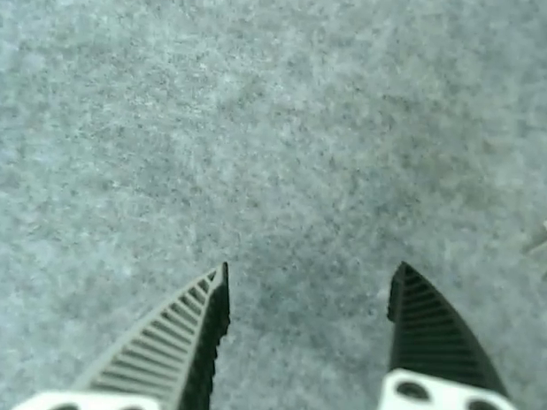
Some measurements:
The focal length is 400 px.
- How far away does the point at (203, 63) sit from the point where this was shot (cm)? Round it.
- 16 centimetres.
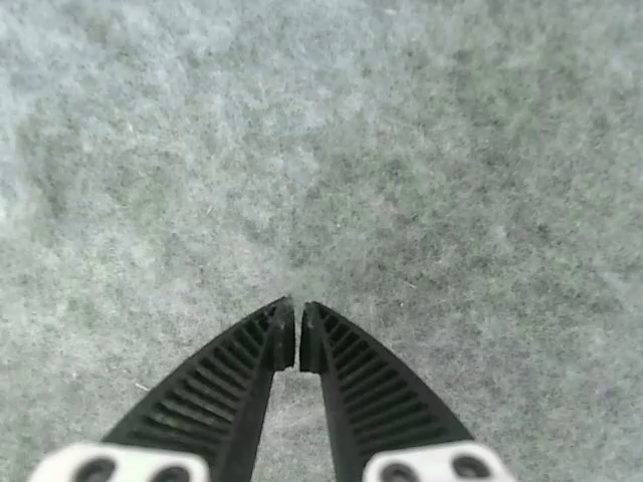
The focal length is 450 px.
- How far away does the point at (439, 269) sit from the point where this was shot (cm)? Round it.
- 14 centimetres.
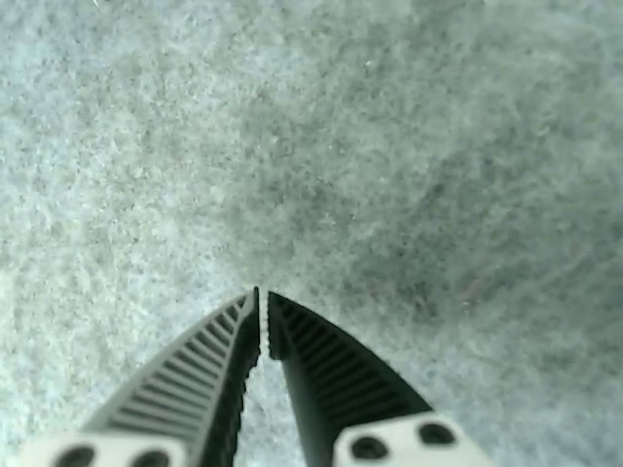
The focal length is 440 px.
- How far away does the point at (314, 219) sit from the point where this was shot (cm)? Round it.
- 13 centimetres.
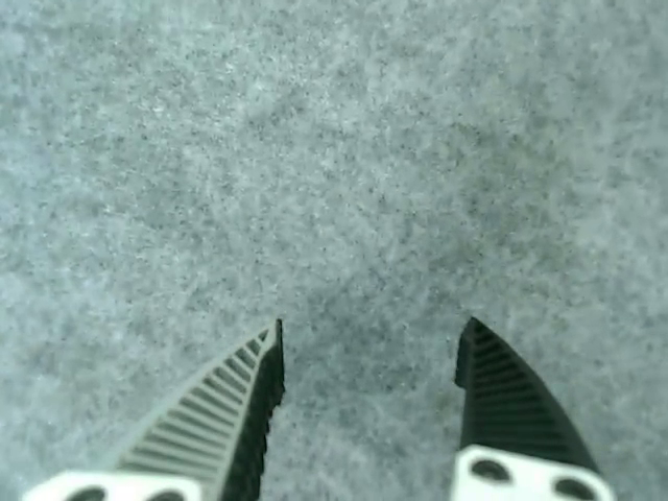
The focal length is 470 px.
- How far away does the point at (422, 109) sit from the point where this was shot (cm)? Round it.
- 15 centimetres.
